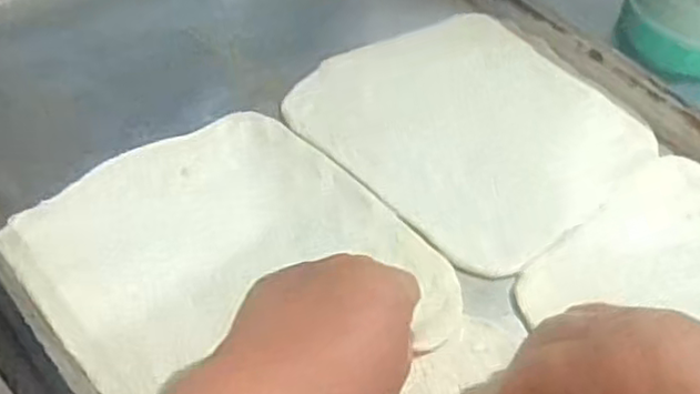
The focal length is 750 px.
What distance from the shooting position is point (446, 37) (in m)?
0.549

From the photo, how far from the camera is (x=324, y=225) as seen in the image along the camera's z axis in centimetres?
43.5

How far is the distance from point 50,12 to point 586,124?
380 mm

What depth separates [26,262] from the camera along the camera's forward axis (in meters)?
0.402

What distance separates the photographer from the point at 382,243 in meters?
0.428

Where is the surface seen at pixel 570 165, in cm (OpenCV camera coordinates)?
(13.8, -1.9, 47.1)

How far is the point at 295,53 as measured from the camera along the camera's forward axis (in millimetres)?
530

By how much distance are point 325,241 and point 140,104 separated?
0.526 ft

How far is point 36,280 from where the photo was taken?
395mm

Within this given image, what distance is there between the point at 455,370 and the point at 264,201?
0.488ft

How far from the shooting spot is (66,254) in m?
0.410

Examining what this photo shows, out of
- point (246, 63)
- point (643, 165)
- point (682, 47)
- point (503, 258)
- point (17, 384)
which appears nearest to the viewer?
point (17, 384)

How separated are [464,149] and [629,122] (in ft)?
0.380

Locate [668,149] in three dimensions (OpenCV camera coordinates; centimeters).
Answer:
(20.9, -3.1, 49.2)

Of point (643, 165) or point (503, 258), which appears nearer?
point (503, 258)

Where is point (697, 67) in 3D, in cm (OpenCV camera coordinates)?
(36.5, -13.6, 79.2)

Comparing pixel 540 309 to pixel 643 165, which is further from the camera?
pixel 643 165

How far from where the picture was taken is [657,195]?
0.455 metres

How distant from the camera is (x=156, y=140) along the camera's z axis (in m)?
0.471

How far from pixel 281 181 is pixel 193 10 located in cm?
17.3

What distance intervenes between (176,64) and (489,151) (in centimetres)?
21.7

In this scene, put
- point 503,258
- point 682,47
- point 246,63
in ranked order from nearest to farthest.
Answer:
point 503,258 → point 246,63 → point 682,47

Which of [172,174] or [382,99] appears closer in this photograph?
[172,174]
